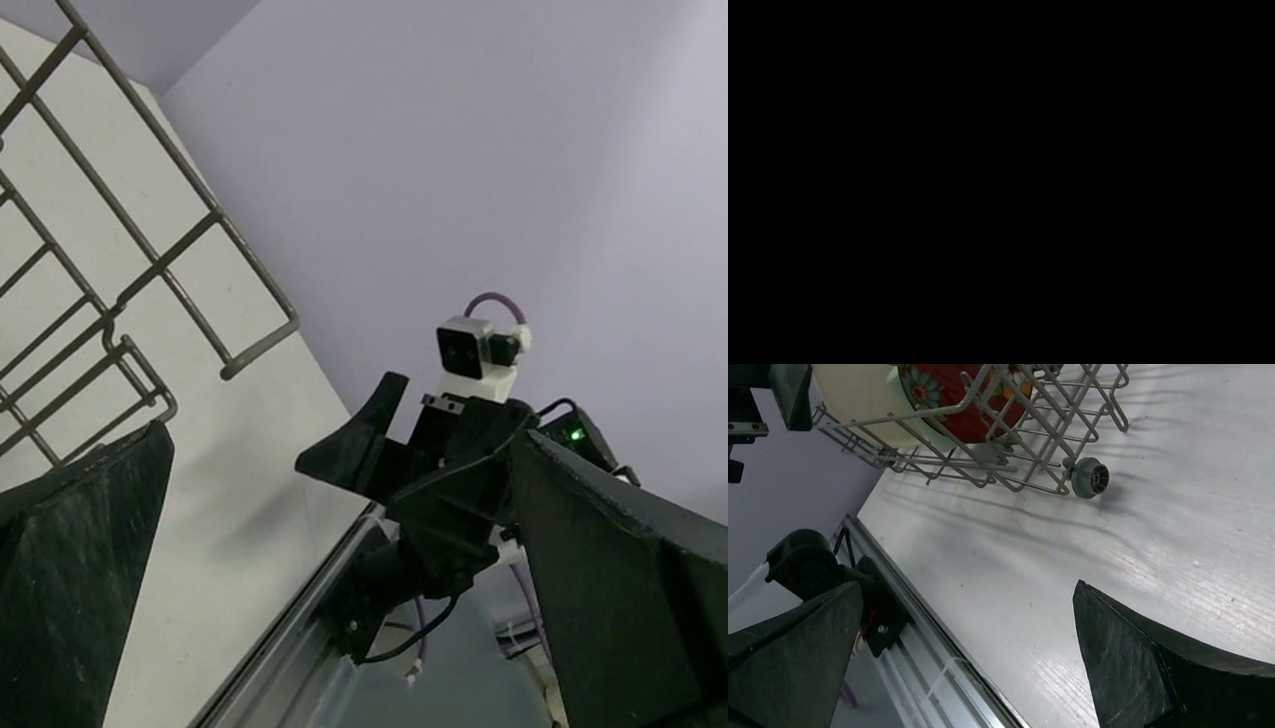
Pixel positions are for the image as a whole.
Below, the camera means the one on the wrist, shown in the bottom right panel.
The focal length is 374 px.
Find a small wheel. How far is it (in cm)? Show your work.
Position in the image: (1088, 477)
Opposite edges: (1074, 493), (1103, 464)
Span in pixels = √((1103 − 1074)² + (493 − 464)²) = 41 px
Real span ≈ 3.5 cm
Depth = focal length × real span ÷ span in pixels = 374 × 3.5 ÷ 41 = 31.9 cm
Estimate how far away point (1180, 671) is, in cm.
7.0
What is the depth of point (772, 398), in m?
0.638
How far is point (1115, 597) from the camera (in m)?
0.289
